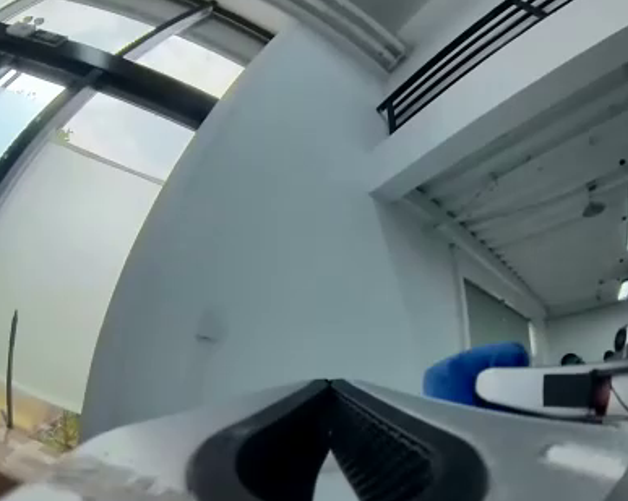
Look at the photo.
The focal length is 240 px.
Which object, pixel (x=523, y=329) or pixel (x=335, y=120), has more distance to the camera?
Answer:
pixel (x=523, y=329)
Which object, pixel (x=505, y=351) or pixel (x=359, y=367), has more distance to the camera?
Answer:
pixel (x=359, y=367)
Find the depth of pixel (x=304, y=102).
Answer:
approx. 1.64 m
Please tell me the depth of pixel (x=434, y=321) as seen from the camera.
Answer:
approx. 1.55 m
